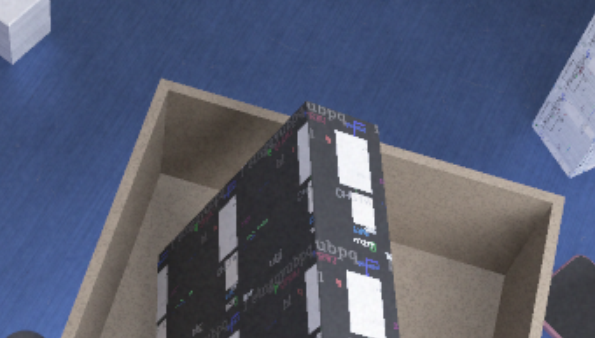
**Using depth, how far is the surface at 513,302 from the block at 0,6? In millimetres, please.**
461 mm

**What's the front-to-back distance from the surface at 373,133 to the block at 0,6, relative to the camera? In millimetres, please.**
196 mm

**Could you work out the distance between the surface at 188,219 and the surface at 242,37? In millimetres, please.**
187 mm

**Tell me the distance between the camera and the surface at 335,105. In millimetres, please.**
1042 mm

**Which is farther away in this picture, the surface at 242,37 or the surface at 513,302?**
the surface at 242,37

